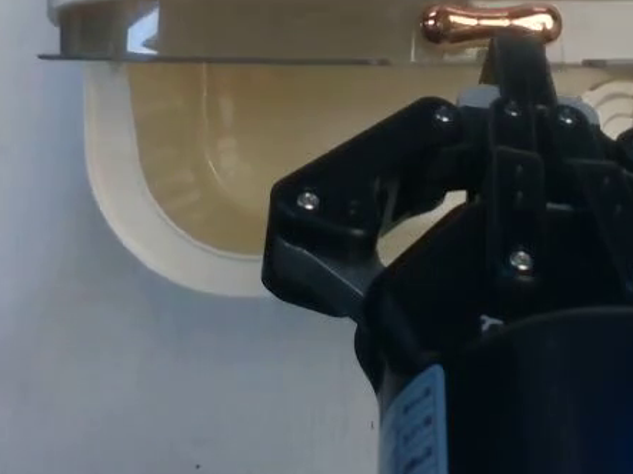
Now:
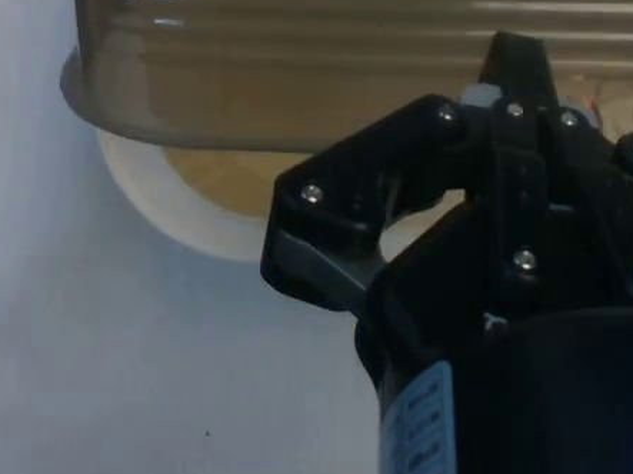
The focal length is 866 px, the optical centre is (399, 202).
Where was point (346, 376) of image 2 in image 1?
[331, 412]
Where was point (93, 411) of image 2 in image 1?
[88, 451]
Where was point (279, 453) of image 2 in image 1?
out of view
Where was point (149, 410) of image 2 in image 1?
[141, 448]
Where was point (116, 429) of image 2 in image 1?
[110, 467]
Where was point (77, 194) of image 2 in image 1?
[73, 241]
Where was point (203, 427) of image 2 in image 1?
[194, 464]
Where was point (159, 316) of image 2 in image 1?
[151, 357]
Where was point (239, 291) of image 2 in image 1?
[228, 332]
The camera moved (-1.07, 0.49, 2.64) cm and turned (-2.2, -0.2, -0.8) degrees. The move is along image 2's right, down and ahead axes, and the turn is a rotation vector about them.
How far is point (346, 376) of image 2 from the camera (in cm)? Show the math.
In image 1: (331, 412)
Lens distortion: small
Without the rotation = (331, 412) rotated by (2.2, 0.2, 0.8) degrees = (332, 376)
Disparity in x = 332 - 346 = -14 px
Pixels from centre = 332 - 399 = -67 px
Depth = (focal length * move right - pixels from centre * move ahead) / disparity = (866 * (-1.07) - (-67) * 2.64) / (-14) = (-926.62 - (-176.88)) / (-14) = -749.74 / (-14) = 53.6 cm
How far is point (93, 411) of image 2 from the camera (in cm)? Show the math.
In image 1: (88, 451)
Lens distortion: small
Without the rotation = (88, 451) rotated by (2.2, 0.2, 0.8) degrees = (91, 411)
Disparity in x = 91 - 93 = -2 px, too small to triangulate
Estimated depth ≈ 55.5 cm
